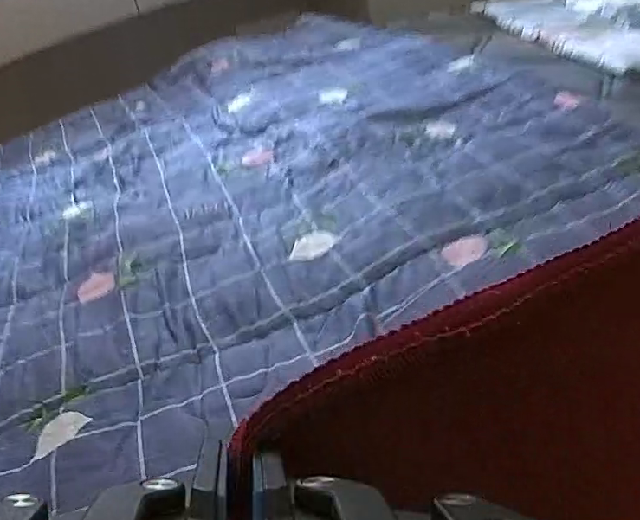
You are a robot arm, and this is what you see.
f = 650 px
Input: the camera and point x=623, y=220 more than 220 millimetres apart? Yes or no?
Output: Yes.
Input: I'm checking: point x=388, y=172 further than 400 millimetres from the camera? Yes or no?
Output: Yes.
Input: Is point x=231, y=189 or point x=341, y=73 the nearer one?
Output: Point x=231, y=189.
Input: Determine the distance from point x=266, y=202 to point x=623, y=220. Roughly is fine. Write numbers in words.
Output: Three hundred seventy-three millimetres.
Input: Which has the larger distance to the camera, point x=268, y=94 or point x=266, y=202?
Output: Point x=268, y=94.
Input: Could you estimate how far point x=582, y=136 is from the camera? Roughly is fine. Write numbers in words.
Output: Six hundred sixty-six millimetres.
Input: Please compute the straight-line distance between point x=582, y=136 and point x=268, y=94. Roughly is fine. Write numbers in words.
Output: Five hundred twenty-two millimetres.
